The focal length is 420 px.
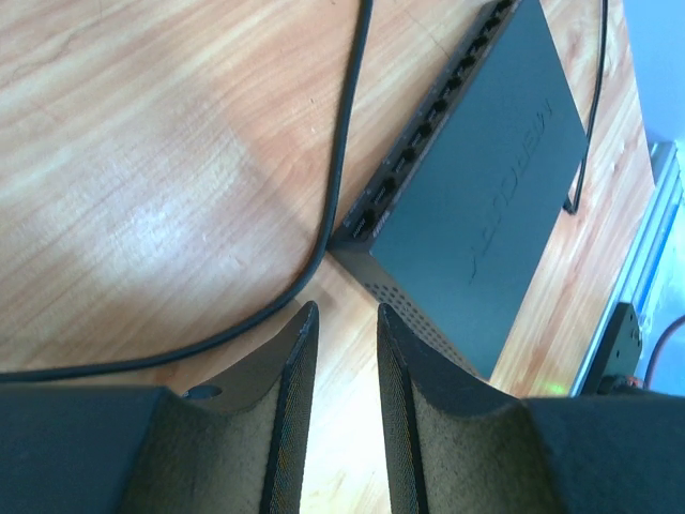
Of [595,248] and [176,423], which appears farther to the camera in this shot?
[595,248]

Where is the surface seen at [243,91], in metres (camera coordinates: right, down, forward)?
(-0.034, -0.053, 0.132)

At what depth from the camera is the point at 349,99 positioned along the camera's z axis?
0.516ft

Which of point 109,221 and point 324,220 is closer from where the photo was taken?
point 109,221

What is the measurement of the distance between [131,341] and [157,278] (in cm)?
1.9

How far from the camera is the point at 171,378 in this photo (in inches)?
4.89

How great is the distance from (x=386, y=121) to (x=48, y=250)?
12.7 cm

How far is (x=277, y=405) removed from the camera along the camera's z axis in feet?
0.234

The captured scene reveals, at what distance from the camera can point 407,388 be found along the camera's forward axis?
80mm

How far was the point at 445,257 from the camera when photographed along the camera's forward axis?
165 mm

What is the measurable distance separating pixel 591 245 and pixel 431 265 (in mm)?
229

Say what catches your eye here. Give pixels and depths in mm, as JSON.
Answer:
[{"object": "end switch port", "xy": [367, 217], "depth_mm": 152}]

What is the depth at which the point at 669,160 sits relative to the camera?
445 millimetres

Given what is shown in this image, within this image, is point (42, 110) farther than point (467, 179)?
No

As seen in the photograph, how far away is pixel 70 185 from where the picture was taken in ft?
0.341

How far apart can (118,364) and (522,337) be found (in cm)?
23.1

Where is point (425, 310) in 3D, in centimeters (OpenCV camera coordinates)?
(2.9, 1.9, 15.9)

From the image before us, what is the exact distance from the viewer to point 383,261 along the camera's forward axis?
5.62 inches
